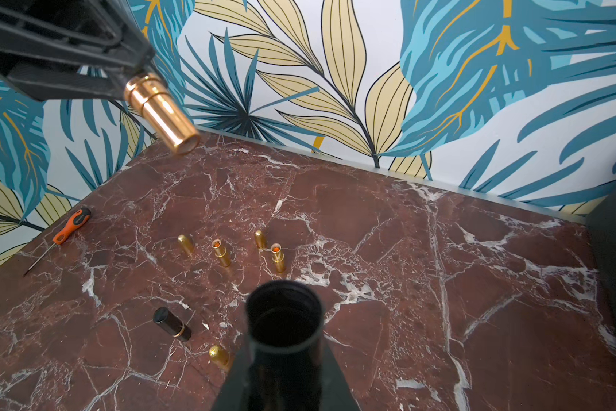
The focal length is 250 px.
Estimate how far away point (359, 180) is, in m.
0.538
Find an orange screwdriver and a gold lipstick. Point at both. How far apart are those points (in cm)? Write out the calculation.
Orange screwdriver: at (70, 224), depth ≈ 52.8 cm
Gold lipstick: at (161, 113), depth ≈ 12.0 cm
Difference across the image ≈ 40.5 cm
Depth difference = 52.8 − 12.0 = 40.8 cm
Straight-line distance = √(difference across the image² + depth difference²) = √(40.5² + 40.8²) = 57.5 cm
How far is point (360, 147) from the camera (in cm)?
57.0
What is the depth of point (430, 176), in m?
0.534
